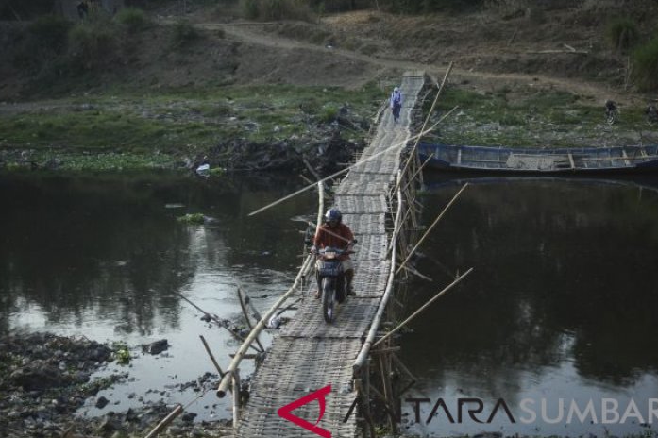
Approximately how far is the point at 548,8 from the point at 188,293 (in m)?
23.8

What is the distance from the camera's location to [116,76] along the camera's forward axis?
36.3 meters

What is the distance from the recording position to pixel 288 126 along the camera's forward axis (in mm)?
28301

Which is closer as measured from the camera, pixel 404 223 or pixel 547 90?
pixel 404 223

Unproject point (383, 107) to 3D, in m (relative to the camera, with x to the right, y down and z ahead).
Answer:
(1.56, -3.18, 26.34)

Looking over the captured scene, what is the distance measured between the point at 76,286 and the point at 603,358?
9.45 metres

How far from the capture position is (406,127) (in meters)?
23.3

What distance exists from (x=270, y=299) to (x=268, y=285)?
3.02ft

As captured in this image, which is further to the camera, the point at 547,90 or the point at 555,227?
the point at 547,90

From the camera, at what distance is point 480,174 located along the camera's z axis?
2624 centimetres

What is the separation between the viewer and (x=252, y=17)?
39846 millimetres

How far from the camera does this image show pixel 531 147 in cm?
2677

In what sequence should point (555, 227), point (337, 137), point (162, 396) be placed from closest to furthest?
point (162, 396), point (555, 227), point (337, 137)

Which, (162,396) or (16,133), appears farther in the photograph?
(16,133)

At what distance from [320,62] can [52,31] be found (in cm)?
1183

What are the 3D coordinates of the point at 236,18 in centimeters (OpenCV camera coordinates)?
(-405, -878, 4060)

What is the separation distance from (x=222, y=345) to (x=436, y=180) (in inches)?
508

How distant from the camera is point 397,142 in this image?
21334 mm

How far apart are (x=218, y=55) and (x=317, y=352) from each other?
2791cm

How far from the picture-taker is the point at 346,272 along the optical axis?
1077cm

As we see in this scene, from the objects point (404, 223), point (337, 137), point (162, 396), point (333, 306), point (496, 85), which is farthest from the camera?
point (496, 85)

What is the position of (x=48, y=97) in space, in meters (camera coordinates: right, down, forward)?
(-10.77, -4.66, 35.73)

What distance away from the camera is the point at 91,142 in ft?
98.3
